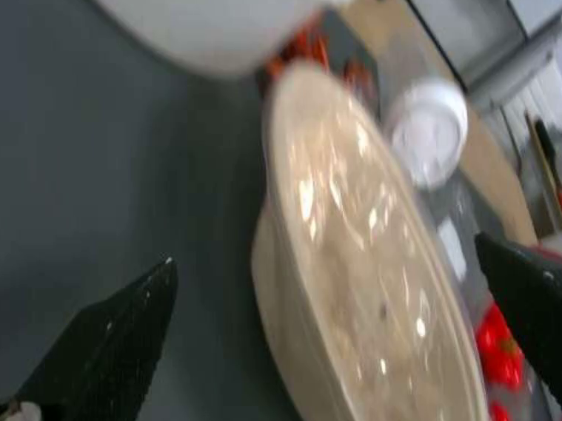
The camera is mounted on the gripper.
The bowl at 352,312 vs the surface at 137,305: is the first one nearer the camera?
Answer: no
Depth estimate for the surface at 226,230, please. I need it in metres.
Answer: ~0.226 metres
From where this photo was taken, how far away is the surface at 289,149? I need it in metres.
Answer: ~0.180 metres
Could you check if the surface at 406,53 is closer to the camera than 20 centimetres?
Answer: no
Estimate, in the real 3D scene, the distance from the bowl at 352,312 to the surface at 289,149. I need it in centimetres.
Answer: ~10.2 centimetres
